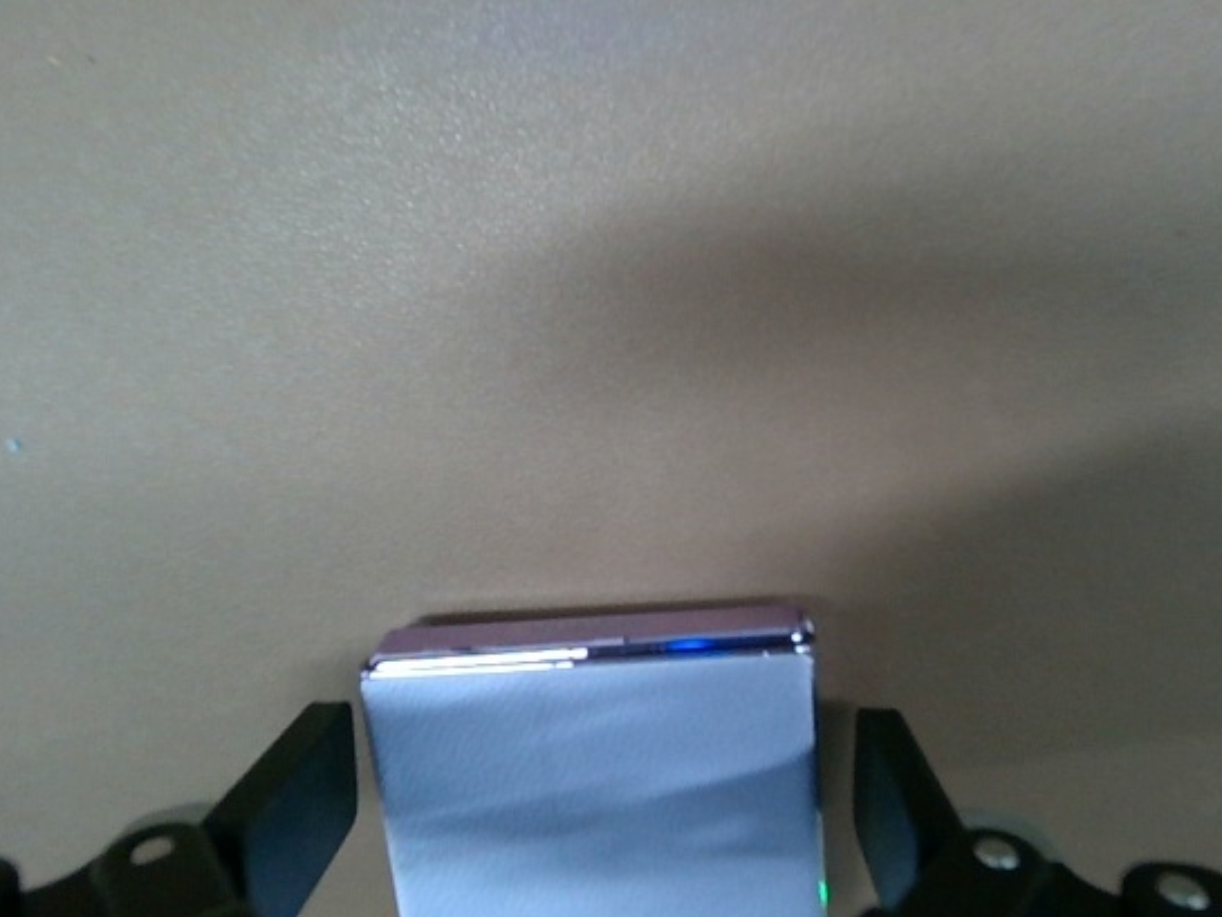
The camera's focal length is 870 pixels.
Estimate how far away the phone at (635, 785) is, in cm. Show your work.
Physical size ≈ 7.3 cm
Edges: (383, 798), (817, 776)
Size in the image = sqrt((817 - 383)^2 + (798 - 776)^2) = 435 px
Distance from the camera = focal length * physical size / size in the image = 870 * 7.3 / 435 = 14.6 cm
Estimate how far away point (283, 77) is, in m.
0.137
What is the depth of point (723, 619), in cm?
14.4
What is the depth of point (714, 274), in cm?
13.8
